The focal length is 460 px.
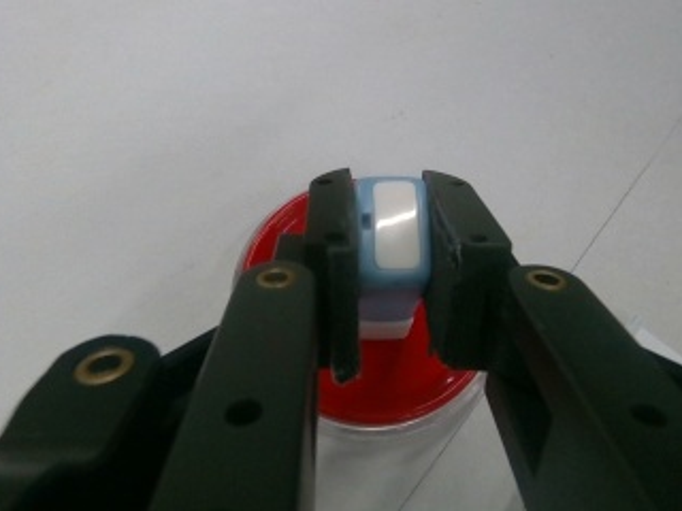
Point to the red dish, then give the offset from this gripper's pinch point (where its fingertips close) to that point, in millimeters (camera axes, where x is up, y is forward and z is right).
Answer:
[382, 388], offset (-40, 14, 3)

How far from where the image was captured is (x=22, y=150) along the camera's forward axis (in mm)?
164

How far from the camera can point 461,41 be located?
201 millimetres

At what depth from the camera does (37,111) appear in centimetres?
17.2

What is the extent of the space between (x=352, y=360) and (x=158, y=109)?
13.3cm

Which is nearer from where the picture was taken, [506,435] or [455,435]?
[506,435]

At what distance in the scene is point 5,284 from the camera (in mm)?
143

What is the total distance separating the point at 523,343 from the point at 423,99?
0.451 ft

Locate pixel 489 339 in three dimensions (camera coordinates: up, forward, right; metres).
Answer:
(-0.016, 0.088, 0.028)

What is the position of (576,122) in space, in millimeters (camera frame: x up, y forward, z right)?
(54, 184, 96)

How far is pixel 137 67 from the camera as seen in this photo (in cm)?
18.4

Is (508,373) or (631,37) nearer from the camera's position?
(508,373)

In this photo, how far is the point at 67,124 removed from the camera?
170 millimetres

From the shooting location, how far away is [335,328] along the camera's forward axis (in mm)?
89

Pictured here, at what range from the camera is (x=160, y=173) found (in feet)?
0.535

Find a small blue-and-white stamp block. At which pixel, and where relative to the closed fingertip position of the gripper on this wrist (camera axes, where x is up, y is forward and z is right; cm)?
(393,228), offset (0.1, -0.8, 0.4)

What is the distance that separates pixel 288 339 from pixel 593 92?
0.621 feet

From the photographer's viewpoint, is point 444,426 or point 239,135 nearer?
point 444,426

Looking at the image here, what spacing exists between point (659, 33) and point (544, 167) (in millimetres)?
108
